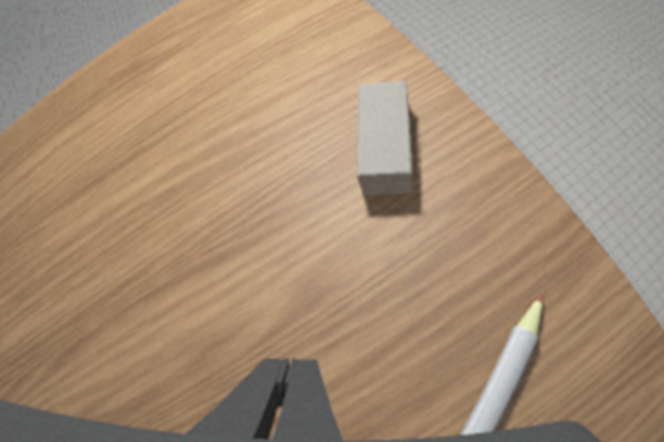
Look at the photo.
Question: Give the fingertip-relative position of the block located at (384, 140), gripper frame.
A: right: 45 mm, up: 98 mm, forward: 129 mm
B: left: 45 mm, down: 98 mm, forward: 129 mm
C: right: 45 mm, down: 98 mm, forward: 129 mm
D: left: 45 mm, up: 98 mm, forward: 129 mm
Answer: A: right: 45 mm, up: 98 mm, forward: 129 mm

Question: Quick check: fingertips to the marker located at (505, 374), along the approach axis, how far?
A: 67 mm
B: 132 mm
Answer: A: 67 mm

Question: Which vertical adjustment, up or down in the camera picture, aims the jaws straight at the marker located at (505, 374)?
A: down
B: up
Answer: A: down

Question: How far forward along the approach axis does pixel (128, 405) sit relative to the gripper's fingertips?
A: 110 mm
B: 77 mm
Answer: A: 110 mm

